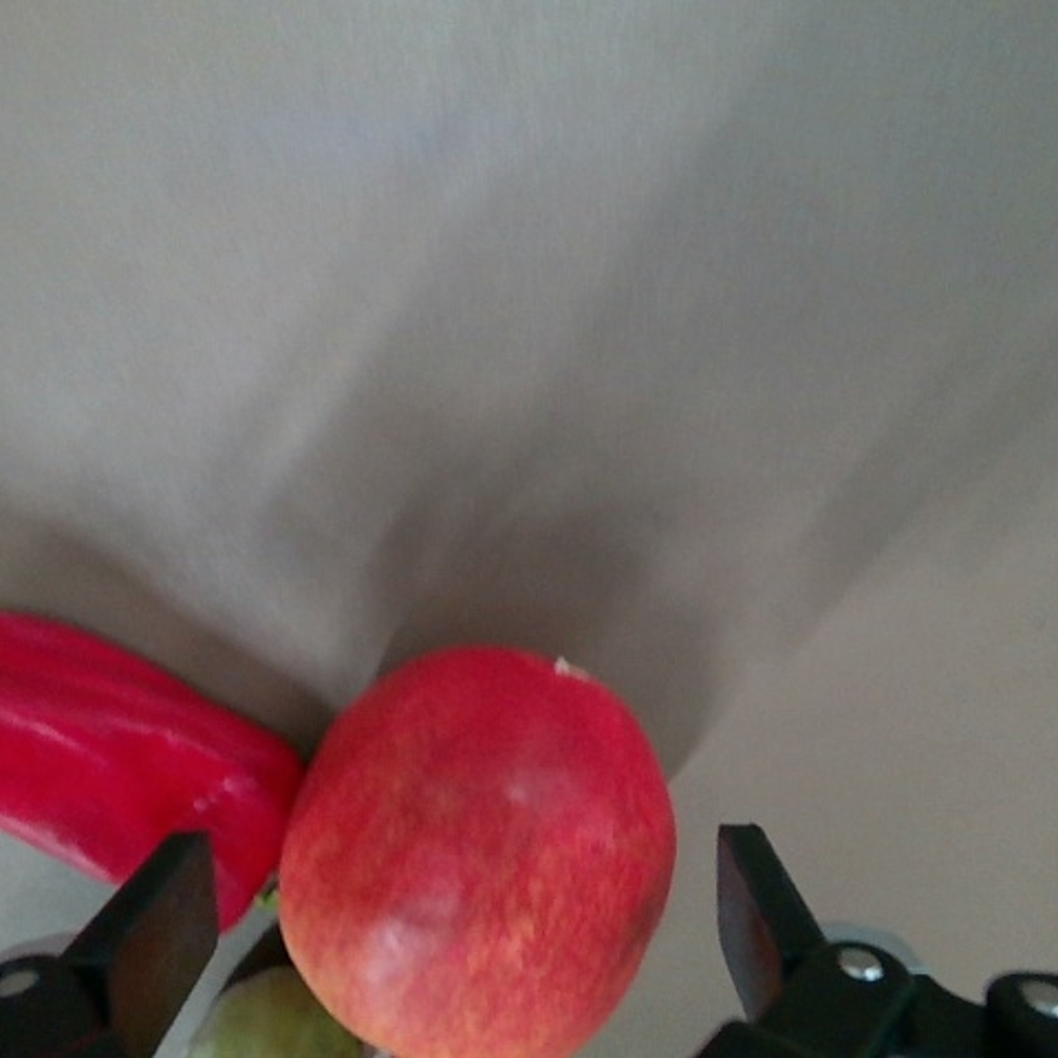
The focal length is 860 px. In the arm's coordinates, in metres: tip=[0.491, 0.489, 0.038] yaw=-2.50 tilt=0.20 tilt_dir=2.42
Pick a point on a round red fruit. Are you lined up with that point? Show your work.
Round red fruit: at (474, 849)
Where the gripper would land: (467, 842)
Gap right in the picture ~ 0.002 m
Gap up in the picture ~ 0.019 m
Picture right, in the arm's axes = (cos(yaw), sin(yaw)) = (cos(-2.50), sin(-2.50)) = (-0.801, -0.598)
Picture up, in the arm's axes = (-sin(yaw), cos(yaw)) = (0.598, -0.801)
Move = gap right * picture right + gap up * picture up = 0.002 * (-0.801, -0.598) + 0.019 * (0.598, -0.801) = (0.010, -0.016) m
Goal = tip + move = (0.491, 0.489) + (0.010, -0.016) = (0.501, 0.473) m
Distance to move = sqrt(0.010**2 + (-0.016)**2) = 0.019 m
Lined up (within 0.02 m)? 0.019 < 0.02, so yes
